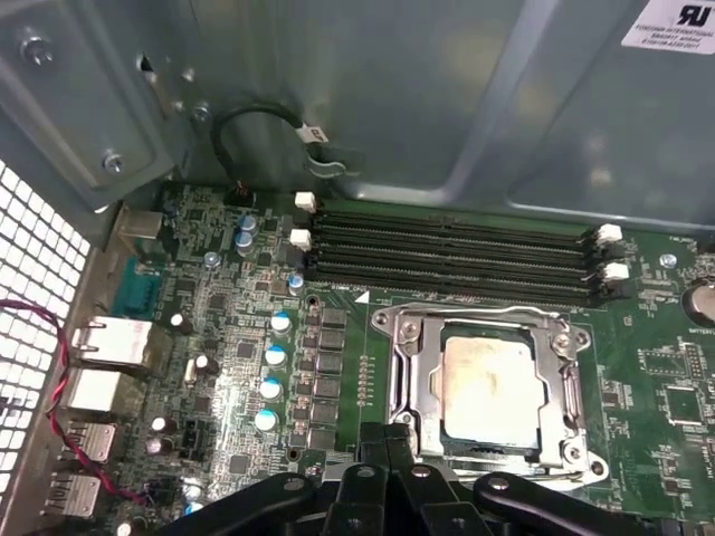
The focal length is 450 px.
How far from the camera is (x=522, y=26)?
0.137 metres

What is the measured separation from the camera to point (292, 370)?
19.2 cm

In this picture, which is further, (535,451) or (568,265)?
(568,265)

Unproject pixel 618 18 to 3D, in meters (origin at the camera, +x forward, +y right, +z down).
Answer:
(0.131, 0.079, -0.076)

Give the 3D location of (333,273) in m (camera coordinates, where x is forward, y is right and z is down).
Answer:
(0.208, -0.010, 0.000)

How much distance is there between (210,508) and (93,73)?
0.389ft

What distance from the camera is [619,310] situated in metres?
0.214

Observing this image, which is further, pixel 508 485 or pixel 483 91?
pixel 483 91

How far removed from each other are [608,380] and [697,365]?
1.82 inches

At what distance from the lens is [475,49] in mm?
147

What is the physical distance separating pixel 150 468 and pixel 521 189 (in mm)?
203

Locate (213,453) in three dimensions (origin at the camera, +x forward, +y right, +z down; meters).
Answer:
(0.177, -0.057, 0.073)

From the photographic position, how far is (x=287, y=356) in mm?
194

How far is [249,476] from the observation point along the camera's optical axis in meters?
0.175

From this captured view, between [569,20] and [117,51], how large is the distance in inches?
5.28

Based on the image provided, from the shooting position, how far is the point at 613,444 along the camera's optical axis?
0.189 meters

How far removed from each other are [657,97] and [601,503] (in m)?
0.158

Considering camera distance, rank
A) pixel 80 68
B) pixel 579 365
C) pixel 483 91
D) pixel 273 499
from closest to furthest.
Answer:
pixel 273 499 → pixel 80 68 → pixel 483 91 → pixel 579 365

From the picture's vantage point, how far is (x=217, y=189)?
0.226 meters

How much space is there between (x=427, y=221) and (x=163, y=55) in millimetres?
134

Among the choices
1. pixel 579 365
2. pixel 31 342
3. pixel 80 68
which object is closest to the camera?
pixel 80 68

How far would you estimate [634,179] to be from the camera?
0.651 ft
